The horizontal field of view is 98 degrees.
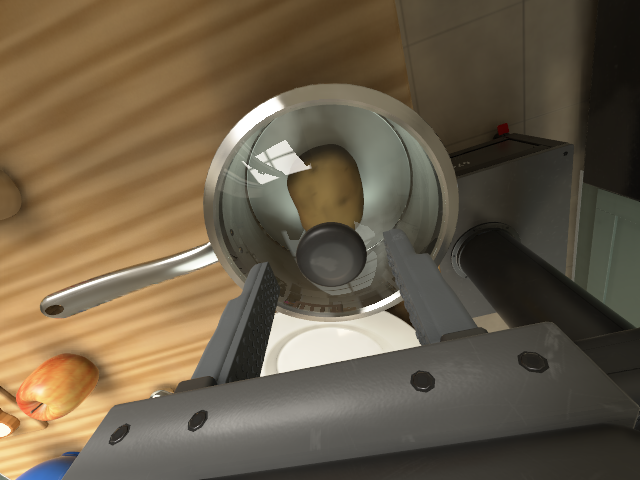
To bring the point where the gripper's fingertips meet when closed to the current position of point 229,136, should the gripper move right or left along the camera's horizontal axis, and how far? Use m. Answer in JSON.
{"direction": "left", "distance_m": 0.061}

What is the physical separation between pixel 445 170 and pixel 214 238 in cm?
16.5

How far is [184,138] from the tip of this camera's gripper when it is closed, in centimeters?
20.6

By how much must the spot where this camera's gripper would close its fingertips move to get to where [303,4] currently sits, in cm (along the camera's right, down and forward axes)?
(-1.8, -19.8, 6.6)

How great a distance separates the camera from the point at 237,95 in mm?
249

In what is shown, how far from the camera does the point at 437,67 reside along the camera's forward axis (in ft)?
2.873

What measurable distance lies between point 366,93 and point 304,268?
0.107m

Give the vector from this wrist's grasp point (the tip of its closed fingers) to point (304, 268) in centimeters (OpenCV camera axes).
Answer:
(-1.4, 0.4, 0.7)

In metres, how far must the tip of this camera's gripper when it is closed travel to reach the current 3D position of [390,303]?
0.099

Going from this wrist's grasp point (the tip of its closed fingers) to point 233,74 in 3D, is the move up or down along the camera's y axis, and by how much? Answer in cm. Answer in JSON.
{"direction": "up", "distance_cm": 15.5}

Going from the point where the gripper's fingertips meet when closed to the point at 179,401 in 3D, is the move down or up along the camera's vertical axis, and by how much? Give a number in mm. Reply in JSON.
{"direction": "down", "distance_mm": 28}

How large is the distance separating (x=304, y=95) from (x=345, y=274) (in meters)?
0.106

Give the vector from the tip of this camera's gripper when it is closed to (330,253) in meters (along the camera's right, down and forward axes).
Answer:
(0.001, -0.005, 0.001)

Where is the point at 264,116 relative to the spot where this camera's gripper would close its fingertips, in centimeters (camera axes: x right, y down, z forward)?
(-3.8, -8.5, 1.2)

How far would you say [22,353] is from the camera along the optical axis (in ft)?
1.320

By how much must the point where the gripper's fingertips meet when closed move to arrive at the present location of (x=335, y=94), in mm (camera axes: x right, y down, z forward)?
(4, -96, 6)

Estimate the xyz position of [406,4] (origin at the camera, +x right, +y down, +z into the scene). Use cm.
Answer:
(25.0, -68.0, 80.7)

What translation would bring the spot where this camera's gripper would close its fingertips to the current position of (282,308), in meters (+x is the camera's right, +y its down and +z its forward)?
(-0.036, 0.045, 0.077)

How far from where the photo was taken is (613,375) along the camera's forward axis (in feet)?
1.120

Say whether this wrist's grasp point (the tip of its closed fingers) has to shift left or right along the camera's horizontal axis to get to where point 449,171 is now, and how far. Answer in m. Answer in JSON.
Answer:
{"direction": "right", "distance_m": 0.079}
